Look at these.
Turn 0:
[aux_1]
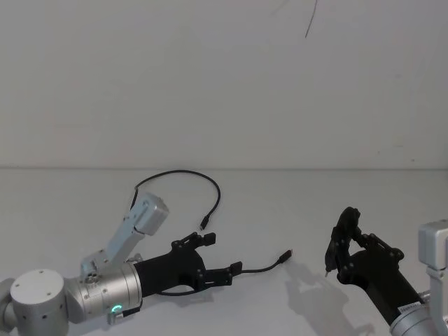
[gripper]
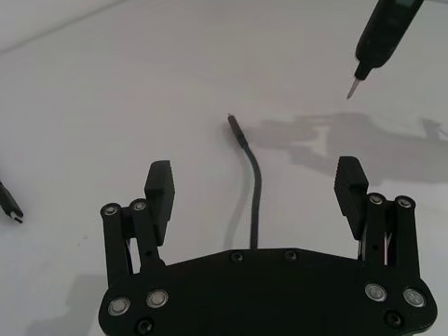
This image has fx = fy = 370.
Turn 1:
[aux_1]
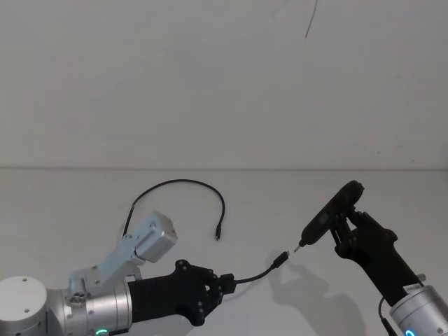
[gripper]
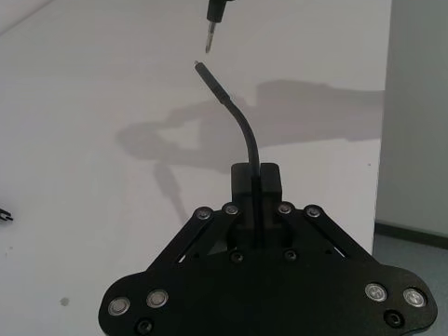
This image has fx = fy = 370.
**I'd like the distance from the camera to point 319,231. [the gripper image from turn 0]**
It's roughly 9.8in from the lens.

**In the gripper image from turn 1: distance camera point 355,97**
Depth: 14.0in.

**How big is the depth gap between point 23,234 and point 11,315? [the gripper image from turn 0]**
Around 1.5in deeper.

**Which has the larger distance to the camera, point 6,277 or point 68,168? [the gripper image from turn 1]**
Point 68,168 is the more distant one.

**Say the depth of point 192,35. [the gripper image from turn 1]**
It's roughly 19.1in from the lens.

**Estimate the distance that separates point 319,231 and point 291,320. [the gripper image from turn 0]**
It comes to 6.4in.

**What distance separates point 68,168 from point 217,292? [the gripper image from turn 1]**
Estimated: 10.6in.

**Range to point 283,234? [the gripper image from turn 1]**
Looks like 5.7in.

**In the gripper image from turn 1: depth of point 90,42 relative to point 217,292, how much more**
About 15.8in further away.

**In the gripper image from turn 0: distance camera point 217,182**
Looks like 11.3in.

